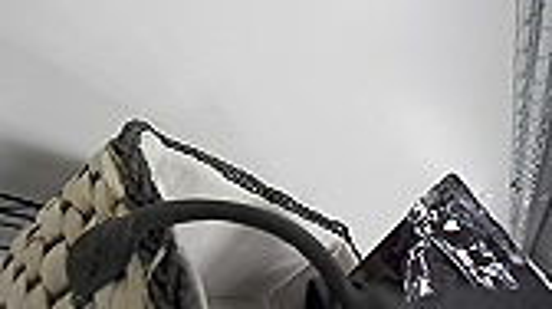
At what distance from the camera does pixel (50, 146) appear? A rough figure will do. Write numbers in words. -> Thirty-six centimetres
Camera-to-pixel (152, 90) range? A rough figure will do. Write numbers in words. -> Thirty-nine centimetres
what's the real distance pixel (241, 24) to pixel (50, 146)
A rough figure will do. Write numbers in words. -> Twenty-nine centimetres
